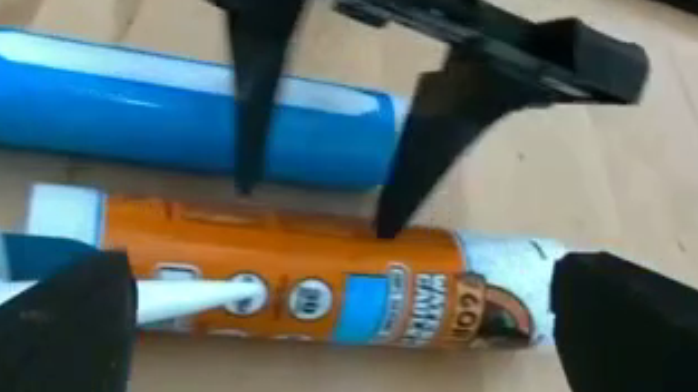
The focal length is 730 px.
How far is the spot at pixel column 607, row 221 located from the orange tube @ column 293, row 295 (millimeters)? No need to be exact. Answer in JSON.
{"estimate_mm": 220}
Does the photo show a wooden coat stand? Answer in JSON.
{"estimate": false}
